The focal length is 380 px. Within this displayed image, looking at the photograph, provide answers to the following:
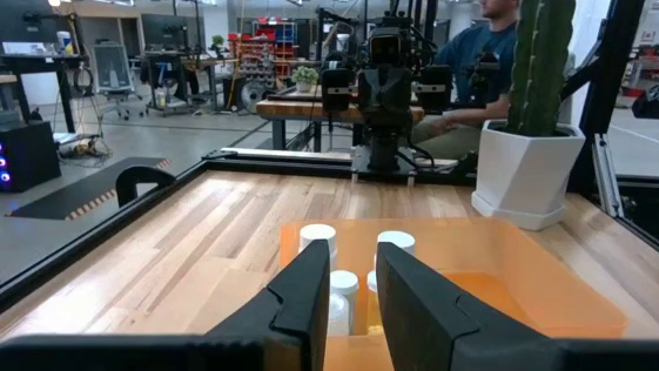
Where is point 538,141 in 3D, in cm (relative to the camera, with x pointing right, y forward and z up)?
(27.7, 50.9, 5.8)

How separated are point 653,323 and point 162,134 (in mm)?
4544

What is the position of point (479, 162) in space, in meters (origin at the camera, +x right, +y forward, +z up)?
(0.235, 0.599, 0.035)

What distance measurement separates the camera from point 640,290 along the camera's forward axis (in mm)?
419

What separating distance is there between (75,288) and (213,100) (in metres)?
4.737

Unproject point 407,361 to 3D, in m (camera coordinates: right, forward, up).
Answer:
(0.017, 0.084, -0.039)

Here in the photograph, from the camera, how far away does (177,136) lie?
4159 mm

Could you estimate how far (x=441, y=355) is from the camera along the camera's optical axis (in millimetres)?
67

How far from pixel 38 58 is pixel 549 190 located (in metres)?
4.208

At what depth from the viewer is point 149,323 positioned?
1.144 ft

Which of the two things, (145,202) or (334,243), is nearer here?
(334,243)

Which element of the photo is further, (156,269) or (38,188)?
(38,188)

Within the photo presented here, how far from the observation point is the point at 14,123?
3.185 m

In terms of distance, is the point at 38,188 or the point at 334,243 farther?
the point at 38,188

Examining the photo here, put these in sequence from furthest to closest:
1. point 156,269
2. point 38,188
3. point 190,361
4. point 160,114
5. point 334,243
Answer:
point 160,114 > point 38,188 > point 156,269 > point 334,243 > point 190,361

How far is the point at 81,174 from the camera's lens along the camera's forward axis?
353.1 cm

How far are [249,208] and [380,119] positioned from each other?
291 millimetres

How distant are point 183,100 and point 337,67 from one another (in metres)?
4.963

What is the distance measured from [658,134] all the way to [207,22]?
5321 mm

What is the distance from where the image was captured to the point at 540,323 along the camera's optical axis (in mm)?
355

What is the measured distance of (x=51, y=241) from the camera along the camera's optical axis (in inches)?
89.92

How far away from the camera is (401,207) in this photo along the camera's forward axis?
0.635 metres

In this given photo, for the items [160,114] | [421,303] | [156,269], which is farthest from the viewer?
[160,114]
